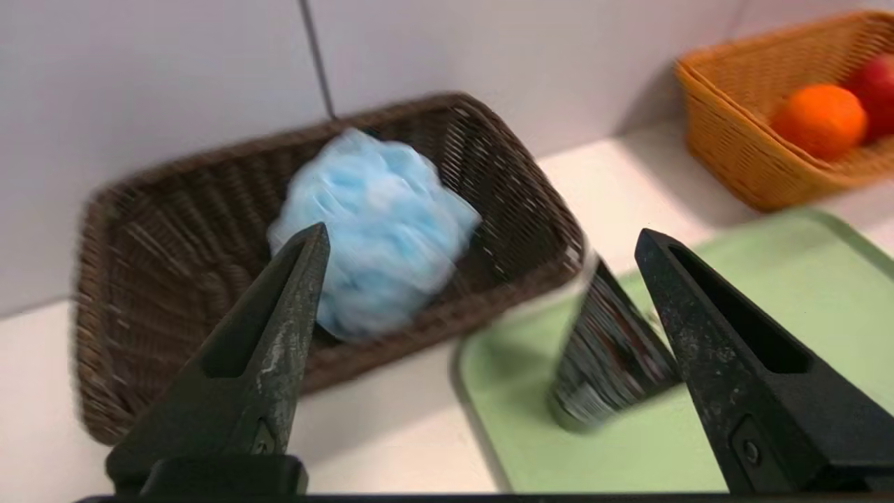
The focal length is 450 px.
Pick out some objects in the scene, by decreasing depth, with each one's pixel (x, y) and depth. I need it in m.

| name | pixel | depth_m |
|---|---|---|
| orange wicker basket | [732, 90] | 0.483 |
| orange fruit | [826, 121] | 0.393 |
| green tray | [831, 288] | 0.372 |
| dark brown wicker basket | [167, 250] | 0.338 |

